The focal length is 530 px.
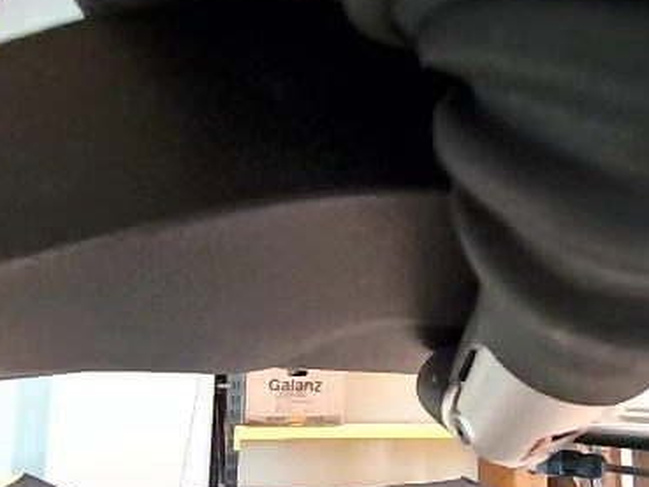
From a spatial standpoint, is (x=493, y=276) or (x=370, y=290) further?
(x=370, y=290)

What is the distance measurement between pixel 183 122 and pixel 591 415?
8.4cm

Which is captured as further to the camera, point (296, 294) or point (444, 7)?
point (296, 294)

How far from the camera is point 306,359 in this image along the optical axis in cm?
11.8

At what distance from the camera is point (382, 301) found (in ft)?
0.31

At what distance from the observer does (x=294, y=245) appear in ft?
0.26

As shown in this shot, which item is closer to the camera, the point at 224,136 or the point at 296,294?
the point at 224,136

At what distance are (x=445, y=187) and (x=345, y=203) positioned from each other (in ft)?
0.04

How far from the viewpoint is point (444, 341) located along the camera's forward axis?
4.47 inches

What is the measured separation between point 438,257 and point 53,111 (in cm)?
5.7

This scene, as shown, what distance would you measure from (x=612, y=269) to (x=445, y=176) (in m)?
0.02

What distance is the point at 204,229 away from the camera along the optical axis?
71mm

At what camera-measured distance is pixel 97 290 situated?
0.08 meters

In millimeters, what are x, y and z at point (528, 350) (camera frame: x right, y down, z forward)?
(32, 17, 80)

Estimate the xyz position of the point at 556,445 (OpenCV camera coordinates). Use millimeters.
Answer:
(49, 42, 104)

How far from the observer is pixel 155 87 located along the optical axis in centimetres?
6.9

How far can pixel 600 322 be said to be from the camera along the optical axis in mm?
66

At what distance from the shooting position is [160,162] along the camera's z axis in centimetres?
6.8

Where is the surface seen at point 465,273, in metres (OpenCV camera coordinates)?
(0.024, 0.005, 0.088)

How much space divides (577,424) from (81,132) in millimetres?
95

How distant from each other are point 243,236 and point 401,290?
3.1 centimetres
